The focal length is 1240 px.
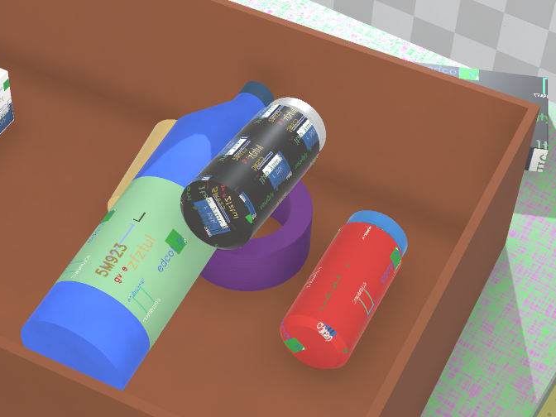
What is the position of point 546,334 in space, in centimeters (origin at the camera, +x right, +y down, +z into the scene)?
(22.9, 10.8, 105.6)

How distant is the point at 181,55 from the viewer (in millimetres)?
1142

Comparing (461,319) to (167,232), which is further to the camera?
(461,319)

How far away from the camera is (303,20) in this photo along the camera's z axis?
133.3 cm

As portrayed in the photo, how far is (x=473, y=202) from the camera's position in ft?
3.600

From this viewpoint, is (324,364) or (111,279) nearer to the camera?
(111,279)

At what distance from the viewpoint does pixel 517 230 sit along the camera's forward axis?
1.136 meters

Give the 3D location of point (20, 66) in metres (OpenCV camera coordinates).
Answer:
(-0.263, -0.145, 1.263)

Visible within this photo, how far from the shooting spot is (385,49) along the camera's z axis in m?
1.305

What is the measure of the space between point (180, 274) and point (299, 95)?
9.34 inches

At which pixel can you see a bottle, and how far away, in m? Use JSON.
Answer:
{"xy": [137, 255], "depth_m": 0.930}

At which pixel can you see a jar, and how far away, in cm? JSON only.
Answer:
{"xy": [253, 174], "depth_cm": 92.0}

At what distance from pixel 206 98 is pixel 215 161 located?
24.7 centimetres

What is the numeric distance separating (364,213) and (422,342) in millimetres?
226

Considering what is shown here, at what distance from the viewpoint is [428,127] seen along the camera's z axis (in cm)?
106.2

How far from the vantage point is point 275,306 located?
3.489ft

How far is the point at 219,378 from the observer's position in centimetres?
101.1

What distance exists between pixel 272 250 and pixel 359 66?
0.173m
